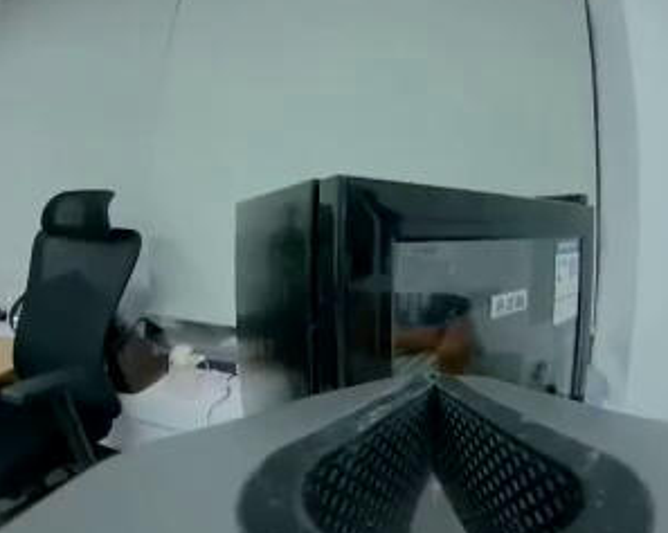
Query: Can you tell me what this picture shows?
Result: A gripper with two dark, textured fingers points toward a black box-shaped appliance with a glass front, with a black office chair to the left and a pale wall behind.
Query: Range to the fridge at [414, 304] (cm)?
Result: ~24.7 cm
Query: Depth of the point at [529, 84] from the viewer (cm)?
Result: ~95.7 cm
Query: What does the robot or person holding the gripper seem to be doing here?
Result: The gripper seems to be facing a black glass-fronted cabinet, perhaps to open it, though the exact task isn't clear.
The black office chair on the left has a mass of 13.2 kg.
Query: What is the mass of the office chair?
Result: The office chair has a mass of 13.2 kg.
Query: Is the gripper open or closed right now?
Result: It looks closed at the tips.
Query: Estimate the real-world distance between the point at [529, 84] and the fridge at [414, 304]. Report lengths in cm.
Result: ~116.2 cm
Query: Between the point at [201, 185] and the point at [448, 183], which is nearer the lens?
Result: the point at [448, 183]
